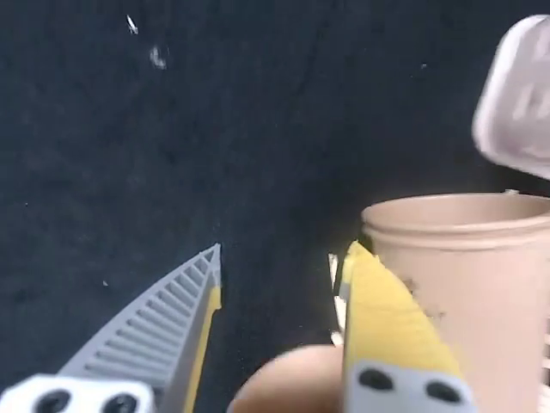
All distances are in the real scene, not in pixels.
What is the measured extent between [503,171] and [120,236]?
18.8cm

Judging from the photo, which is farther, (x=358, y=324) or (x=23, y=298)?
(x=23, y=298)

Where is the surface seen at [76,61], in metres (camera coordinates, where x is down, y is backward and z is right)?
(-0.066, -0.185, -0.090)

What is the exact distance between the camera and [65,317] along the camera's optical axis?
0.643 ft

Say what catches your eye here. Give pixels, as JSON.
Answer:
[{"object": "cup", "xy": [464, 285]}]

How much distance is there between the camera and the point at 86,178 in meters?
0.19

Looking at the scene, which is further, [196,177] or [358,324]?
[196,177]

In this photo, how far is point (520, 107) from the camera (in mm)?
178

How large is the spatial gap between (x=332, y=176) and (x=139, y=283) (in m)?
0.11

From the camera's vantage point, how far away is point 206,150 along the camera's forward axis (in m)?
0.19

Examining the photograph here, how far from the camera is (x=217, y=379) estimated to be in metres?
0.20

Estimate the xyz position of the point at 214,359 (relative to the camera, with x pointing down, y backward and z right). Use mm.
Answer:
(80, -199, -26)

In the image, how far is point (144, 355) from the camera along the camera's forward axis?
0.274 ft

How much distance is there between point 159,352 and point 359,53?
158mm

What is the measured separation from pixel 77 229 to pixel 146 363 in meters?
0.13

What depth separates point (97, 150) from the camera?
18.7 cm

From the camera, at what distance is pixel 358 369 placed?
0.08 m

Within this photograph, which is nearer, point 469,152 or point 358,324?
point 358,324
